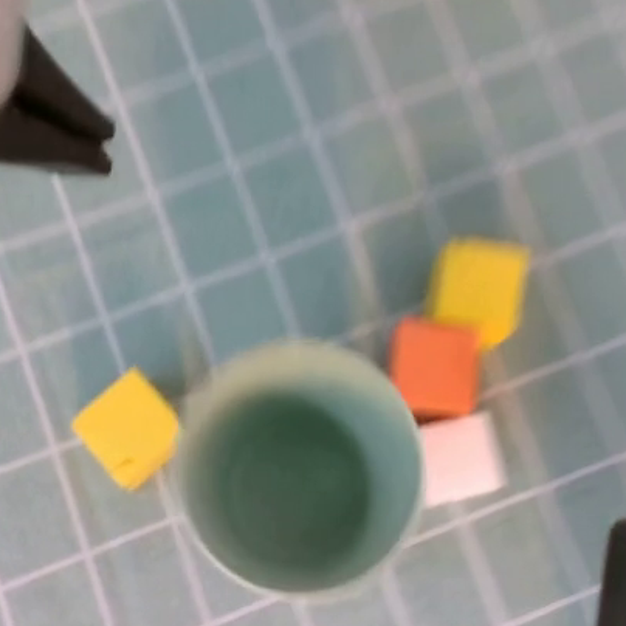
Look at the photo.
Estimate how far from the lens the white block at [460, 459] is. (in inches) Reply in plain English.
In this image, the depth of the white block at [460, 459] is roughly 15.5 inches.
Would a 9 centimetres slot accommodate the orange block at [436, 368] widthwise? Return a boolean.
True
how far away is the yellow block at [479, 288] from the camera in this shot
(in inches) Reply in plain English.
The distance between the lens and the yellow block at [479, 288] is 15.9 inches.
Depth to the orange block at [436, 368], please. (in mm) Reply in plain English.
From where the picture was taken, the orange block at [436, 368] is about 392 millimetres away.
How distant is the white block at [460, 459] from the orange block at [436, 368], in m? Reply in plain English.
As the crow flies, the orange block at [436, 368] to the white block at [460, 459] is 0.040 metres.
